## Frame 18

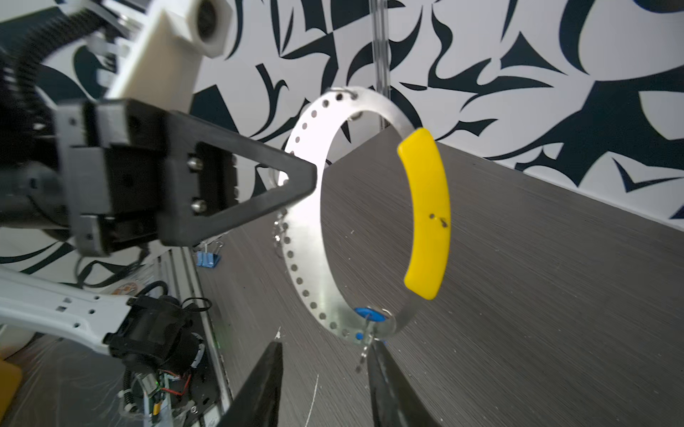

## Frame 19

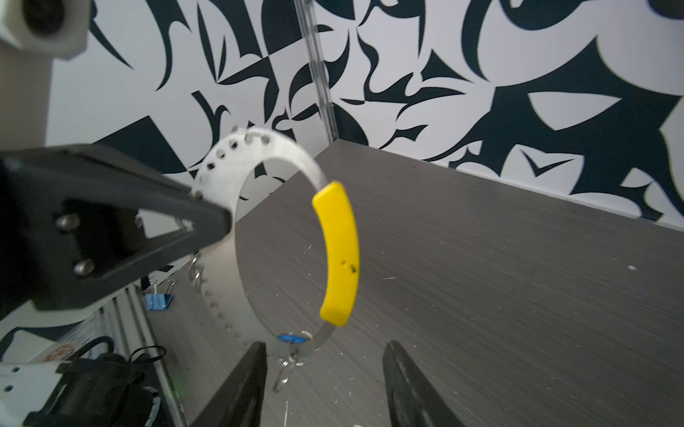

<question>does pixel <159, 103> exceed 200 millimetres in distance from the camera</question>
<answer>Yes</answer>
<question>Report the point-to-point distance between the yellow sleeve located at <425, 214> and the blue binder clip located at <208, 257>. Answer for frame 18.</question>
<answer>563 millimetres</answer>
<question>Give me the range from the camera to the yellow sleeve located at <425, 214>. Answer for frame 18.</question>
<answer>123 millimetres</answer>
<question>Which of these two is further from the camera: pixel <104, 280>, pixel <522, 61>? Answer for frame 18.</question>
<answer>Pixel <104, 280></answer>
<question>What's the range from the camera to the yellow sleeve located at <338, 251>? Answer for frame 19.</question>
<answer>130 millimetres</answer>
